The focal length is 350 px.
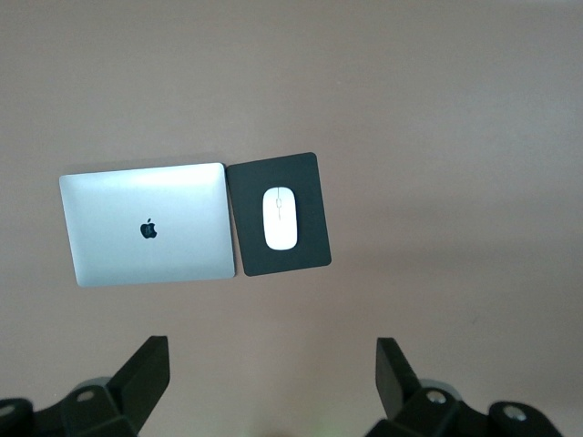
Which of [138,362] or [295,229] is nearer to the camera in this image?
[138,362]

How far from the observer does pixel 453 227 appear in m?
0.64

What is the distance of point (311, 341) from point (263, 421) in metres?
0.20

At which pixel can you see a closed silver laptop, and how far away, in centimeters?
(145,223), 64.5 centimeters

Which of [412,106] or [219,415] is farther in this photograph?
[219,415]

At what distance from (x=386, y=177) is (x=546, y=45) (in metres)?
0.34

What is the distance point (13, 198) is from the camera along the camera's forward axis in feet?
2.14

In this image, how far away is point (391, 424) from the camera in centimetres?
8.6

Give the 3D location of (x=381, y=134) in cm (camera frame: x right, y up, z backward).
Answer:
(15.3, 15.5, -62.0)

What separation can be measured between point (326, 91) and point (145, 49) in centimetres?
32.4

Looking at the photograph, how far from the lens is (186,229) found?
0.64 m

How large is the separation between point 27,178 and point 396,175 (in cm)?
67.6

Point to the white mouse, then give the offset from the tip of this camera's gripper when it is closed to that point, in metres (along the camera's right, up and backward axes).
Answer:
(280,219), offset (-0.015, 0.067, -0.461)

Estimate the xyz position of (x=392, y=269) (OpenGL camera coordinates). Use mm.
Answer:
(181, -88, -655)

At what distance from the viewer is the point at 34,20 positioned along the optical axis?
0.61 meters

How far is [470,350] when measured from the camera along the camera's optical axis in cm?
67.4

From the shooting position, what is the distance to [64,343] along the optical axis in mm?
692

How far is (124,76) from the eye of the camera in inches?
24.27
